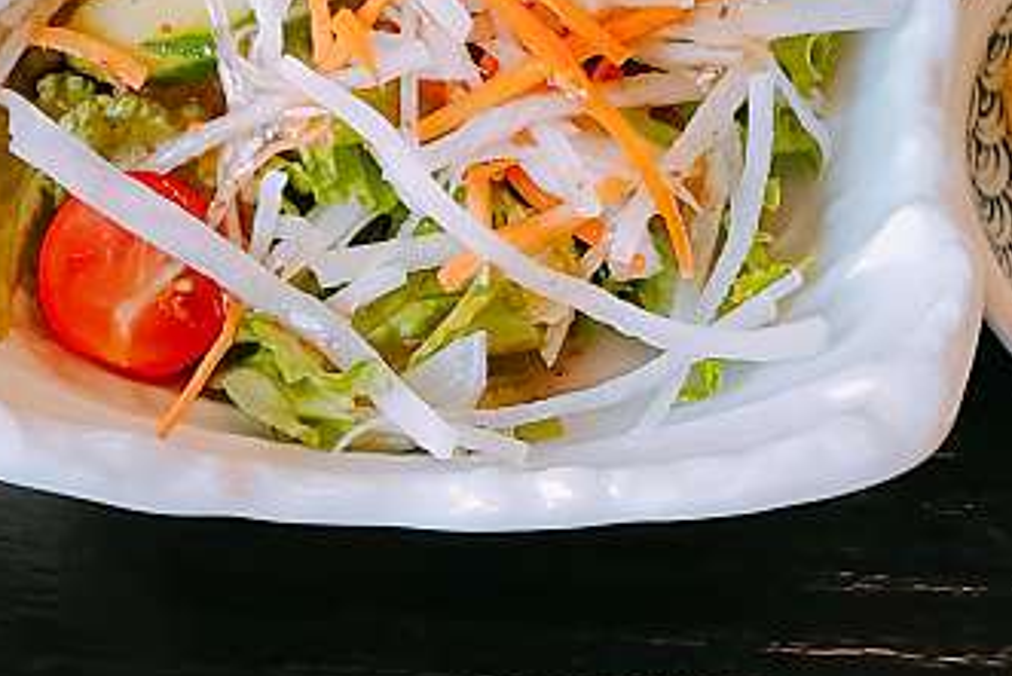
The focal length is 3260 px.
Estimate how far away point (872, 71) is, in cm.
37.9
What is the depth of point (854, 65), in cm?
38.3
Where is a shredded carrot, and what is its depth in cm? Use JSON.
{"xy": [588, 102], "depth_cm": 38.0}
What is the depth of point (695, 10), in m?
0.388
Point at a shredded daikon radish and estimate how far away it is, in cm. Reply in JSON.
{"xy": [218, 267], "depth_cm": 37.5}
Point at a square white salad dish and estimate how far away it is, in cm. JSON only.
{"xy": [432, 62], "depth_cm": 38.2}
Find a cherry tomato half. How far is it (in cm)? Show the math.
Position in the image: (126, 292)
Edge pixels: (53, 218), (200, 359)
Apparent size = √((200 − 53)² + (359 − 218)²) = 204 px
Actual size ≈ 2.4 cm
Distance from the camera = focal length × actual size / apparent size = 3260 × 2.4 / 204 = 38.4 cm
